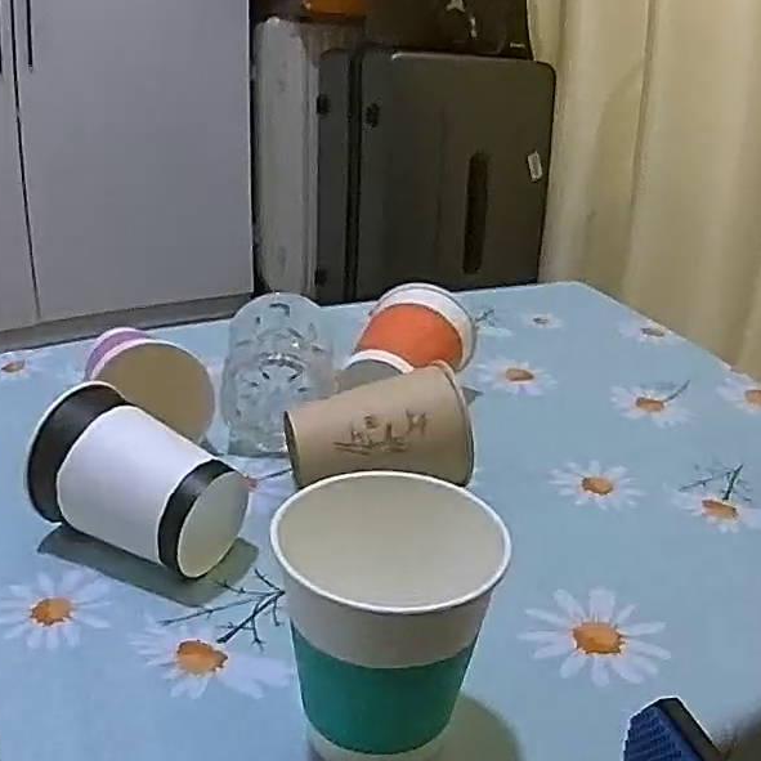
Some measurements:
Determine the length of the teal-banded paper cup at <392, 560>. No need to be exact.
10 centimetres
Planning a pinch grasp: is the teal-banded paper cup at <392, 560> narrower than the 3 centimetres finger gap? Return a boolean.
false
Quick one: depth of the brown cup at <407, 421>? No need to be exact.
40 centimetres
